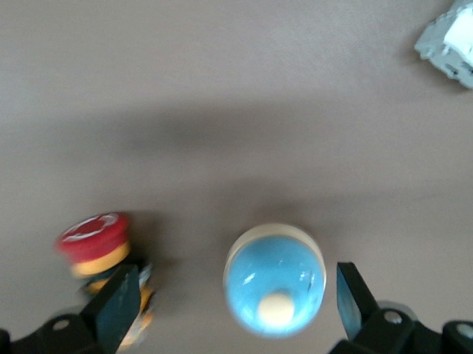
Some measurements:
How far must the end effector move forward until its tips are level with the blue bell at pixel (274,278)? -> about 2 cm
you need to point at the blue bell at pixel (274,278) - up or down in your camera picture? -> down
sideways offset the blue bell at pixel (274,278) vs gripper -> 2 cm to the right
